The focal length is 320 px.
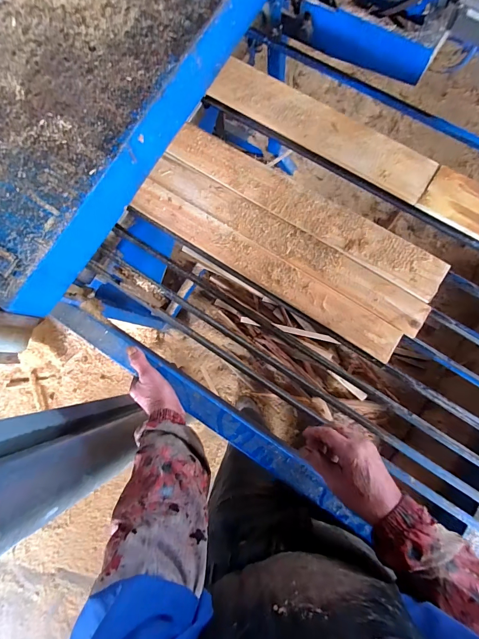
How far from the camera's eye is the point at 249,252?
1.687 ft

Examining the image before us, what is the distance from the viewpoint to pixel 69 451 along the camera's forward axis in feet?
1.734

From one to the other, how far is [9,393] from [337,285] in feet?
5.243

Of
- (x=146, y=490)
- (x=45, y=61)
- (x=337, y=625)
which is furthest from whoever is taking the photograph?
(x=45, y=61)

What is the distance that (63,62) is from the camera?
446mm

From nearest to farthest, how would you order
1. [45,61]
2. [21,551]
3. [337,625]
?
[337,625]
[45,61]
[21,551]

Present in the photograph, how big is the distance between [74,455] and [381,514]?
463mm

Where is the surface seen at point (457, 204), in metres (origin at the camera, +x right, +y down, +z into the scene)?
(0.322, -0.171, 0.479)

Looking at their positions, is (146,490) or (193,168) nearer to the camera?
(146,490)

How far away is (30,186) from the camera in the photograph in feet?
1.413

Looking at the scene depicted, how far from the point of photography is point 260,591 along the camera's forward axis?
308mm

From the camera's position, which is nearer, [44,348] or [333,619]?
[333,619]

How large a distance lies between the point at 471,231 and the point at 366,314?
0.652 ft

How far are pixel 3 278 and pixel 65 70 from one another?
297 millimetres

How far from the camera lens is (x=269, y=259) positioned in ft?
1.668

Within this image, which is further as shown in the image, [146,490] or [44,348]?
[44,348]

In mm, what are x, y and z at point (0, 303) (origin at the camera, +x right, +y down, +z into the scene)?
(-310, -20, 420)

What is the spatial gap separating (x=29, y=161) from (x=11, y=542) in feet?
1.588

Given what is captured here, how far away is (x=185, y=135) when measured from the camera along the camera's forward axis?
55.0 centimetres

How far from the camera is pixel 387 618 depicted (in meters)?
0.229

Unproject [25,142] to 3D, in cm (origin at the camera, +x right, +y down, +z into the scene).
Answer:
(-29.0, -23.9, 43.8)

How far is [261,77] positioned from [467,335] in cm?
53.6

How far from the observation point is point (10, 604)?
1414mm
